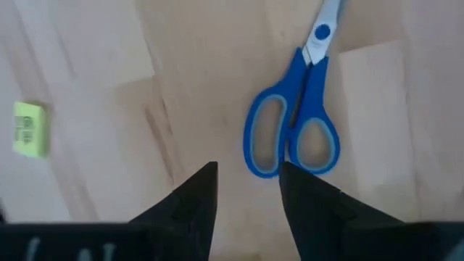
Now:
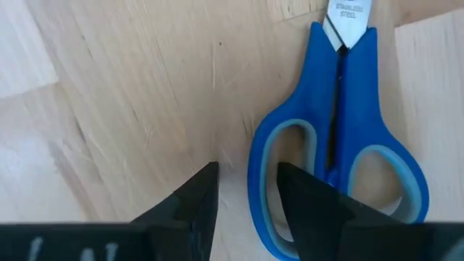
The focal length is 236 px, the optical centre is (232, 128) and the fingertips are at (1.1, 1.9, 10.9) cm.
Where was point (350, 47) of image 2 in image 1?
[314, 64]
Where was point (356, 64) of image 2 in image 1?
[315, 74]
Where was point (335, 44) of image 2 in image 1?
[306, 61]
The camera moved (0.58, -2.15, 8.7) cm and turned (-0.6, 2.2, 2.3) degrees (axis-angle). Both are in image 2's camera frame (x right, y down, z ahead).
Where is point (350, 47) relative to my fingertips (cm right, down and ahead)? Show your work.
In image 1: (314, 64)
Lens distortion: small
With the camera's turn undone = (314, 64) rotated by (0.6, -2.2, -2.3) degrees = (302, 59)
Parallax in x = 302 - 350 = -48 px
Pixels from centre = 302 - 232 = 70 px
Depth = (focal length * move right - pixels from centre * move ahead) / parallax = (236 * 0.58 - 70 * 8.7) / (-48) = (136.88 - 609) / (-48) = -472.12 / (-48) = 9.8 cm
Right of the camera = (x - centre x) * depth / focal length = (350 - 232) * 9.8 / 236 = 4.9 cm
Down from the camera = (y - centre y) * depth / focal length = (47 - 128) * 9.8 / 236 = -3.4 cm
Offset = (right, down, depth) - fingertips = (4.9, -3.4, 9.8) - (1.1, 1.9, 10.9) = (3.8, -5.3, -1.1) cm
Between the fingers? no
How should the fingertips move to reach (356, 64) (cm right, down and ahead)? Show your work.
In image 1: (315, 74)
Lens distortion: small
With the camera's turn undone = (315, 74) rotated by (0.6, -2.2, -2.3) degrees = (303, 69)
Parallax in x = 303 - 356 = -53 px
Pixels from centre = 303 - 232 = 71 px
Depth = (focal length * move right - pixels from centre * move ahead) / parallax = (236 * 0.58 - 71 * 8.7) / (-53) = (136.88 - 617.7) / (-53) = -480.82 / (-53) = 9.1 cm
Right of the camera = (x - centre x) * depth / focal length = (356 - 232) * 9.1 / 236 = 4.8 cm
Down from the camera = (y - centre y) * depth / focal length = (64 - 128) * 9.1 / 236 = -2.5 cm
Offset = (right, down, depth) - fingertips = (4.8, -2.5, 9.1) - (1.1, 1.9, 10.9) = (3.7, -4.4, -1.8) cm
Between the fingers? no
